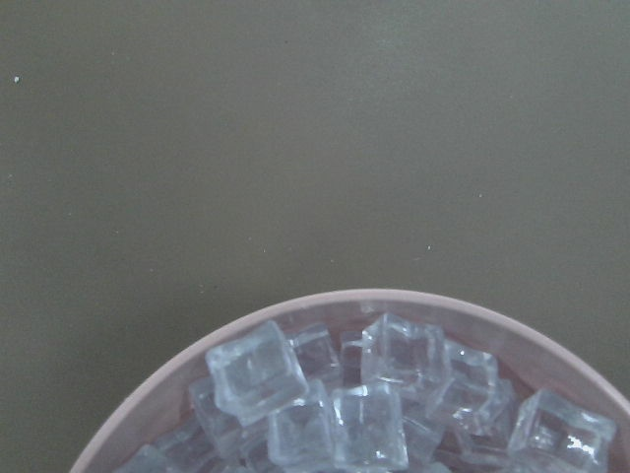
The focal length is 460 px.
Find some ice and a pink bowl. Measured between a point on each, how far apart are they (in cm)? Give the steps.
Ice: at (257, 373), depth ≈ 16.1 cm
Pink bowl: at (533, 359), depth ≈ 22.3 cm
Difference in the image plane ≈ 12.7 cm
Depth difference = 22.3 - 16.1 = 6.2 cm
Straight-line distance = √(difference in the image plane² + depth difference²) = √(12.7² + 6.2²) = 14.1 cm
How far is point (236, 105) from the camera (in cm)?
26.5
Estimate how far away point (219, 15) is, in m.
0.28
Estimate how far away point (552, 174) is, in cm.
25.6
